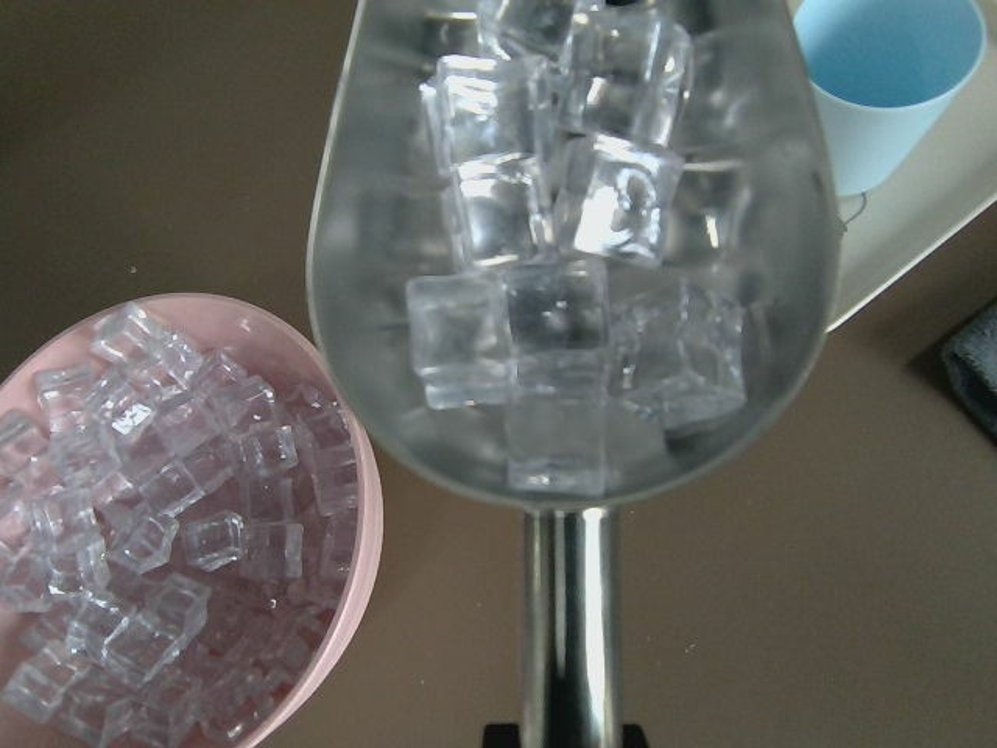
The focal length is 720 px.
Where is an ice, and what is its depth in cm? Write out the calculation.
Location: (458, 320)
Edge pixels: (454, 275), (464, 404)
Size in pixels = sqrt((464 - 454)^2 + (404 - 275)^2) = 129 px
True size: about 2.5 cm
Depth = focal length * true size / size in pixels = 720 * 2.5 / 129 = 14.0 cm
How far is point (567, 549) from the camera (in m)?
0.11
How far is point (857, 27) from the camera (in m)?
0.33
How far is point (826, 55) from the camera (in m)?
0.34
